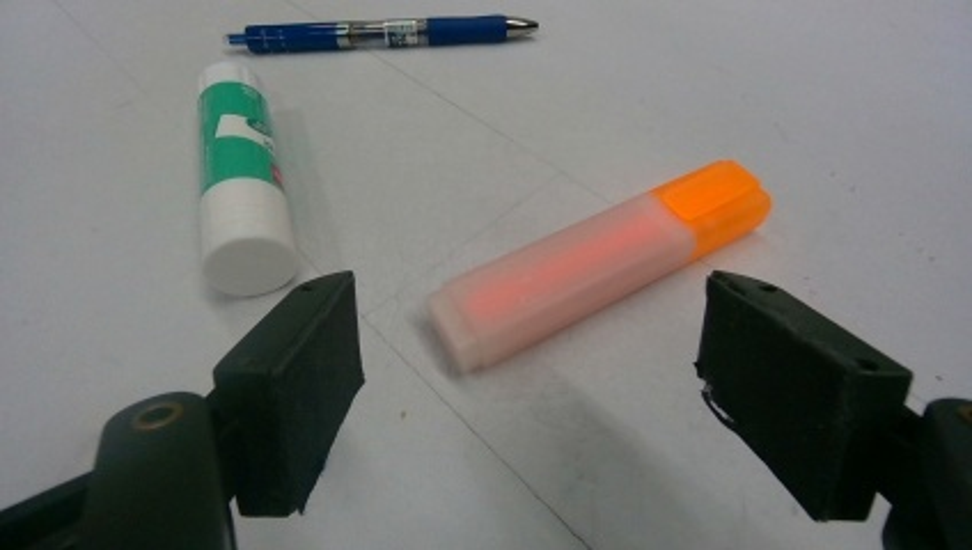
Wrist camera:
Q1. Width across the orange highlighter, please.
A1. 1.0 inches

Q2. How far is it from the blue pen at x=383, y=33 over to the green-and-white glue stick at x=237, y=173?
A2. 4.9 inches

